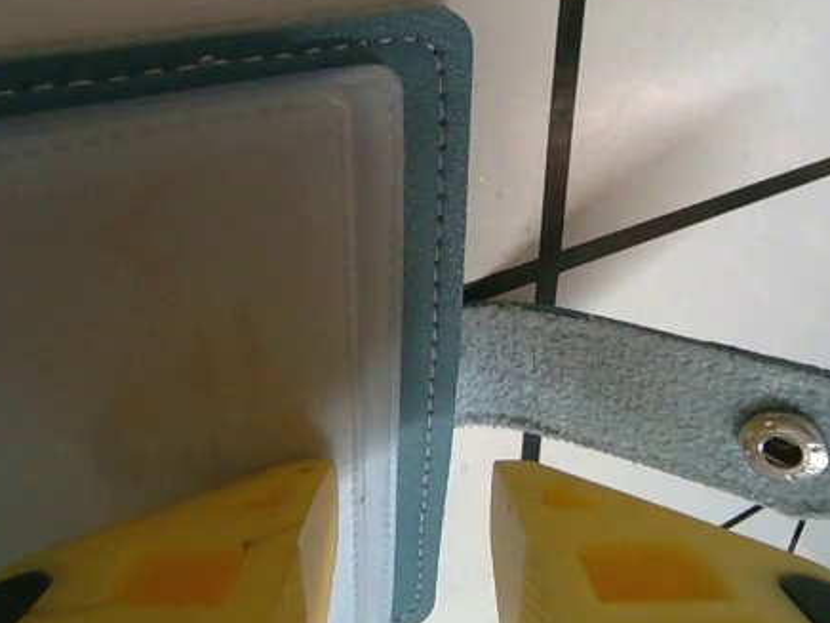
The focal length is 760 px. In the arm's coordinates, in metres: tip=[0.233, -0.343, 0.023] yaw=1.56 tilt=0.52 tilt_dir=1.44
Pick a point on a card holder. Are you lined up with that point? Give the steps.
Card holder: pixel (118, 311)
Where the gripper would land: (380, 451)
Error right in the picture: about -0.027 m
Error up in the picture: about 0.033 m
Picture right, in the arm's axes = (cos(yaw), sin(yaw)) = (cos(1.56), sin(1.56)) = (0.011, 1.000)
Picture up, in the arm's axes = (-sin(yaw), cos(yaw)) = (-1.000, 0.011)
Move = error right * picture right + error up * picture up = -0.027 * (0.011, 1.000) + 0.033 * (-1.000, 0.011) = (-0.033, -0.027) m
New position = tip + move = (0.233, -0.343) + (-0.033, -0.027) = (0.200, -0.370) m
Length of the move = sqrt((-0.033)^2 + (-0.027)^2) = 0.043 m
Lined up (within 0.02 m)? 0.043 >= 0.02, so no
